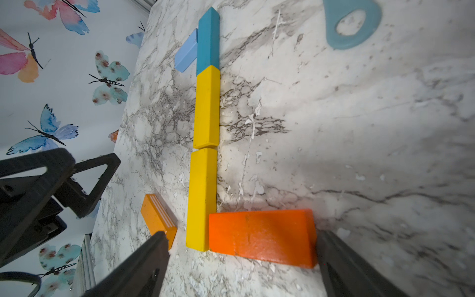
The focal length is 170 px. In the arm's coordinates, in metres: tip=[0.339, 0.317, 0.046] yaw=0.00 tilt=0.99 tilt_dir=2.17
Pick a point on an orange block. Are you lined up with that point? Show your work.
Orange block: at (259, 236)
Where the gripper would land if lowered straight down: (262, 236)
Error right in the image ≈ -0.003 m
Error up in the image ≈ -0.001 m
Image right, in the arm's axes = (cos(yaw), sin(yaw)) = (cos(0.00), sin(0.00)) = (1.000, 0.000)
Image up, in the arm's axes = (-sin(yaw), cos(yaw)) = (0.000, 1.000)
Move = error right · image right + error up · image up = -0.003 · (1.000, 0.000) + (-0.001) · (0.000, 1.000) = (-0.003, -0.001) m
New position = tip + move = (0.339, 0.317) + (-0.003, -0.001) = (0.336, 0.316) m
Distance to move = √((-0.003)² + (-0.001)²) = 0.003 m
Lined up (within 0.02 m)? 0.003 < 0.02, so yes
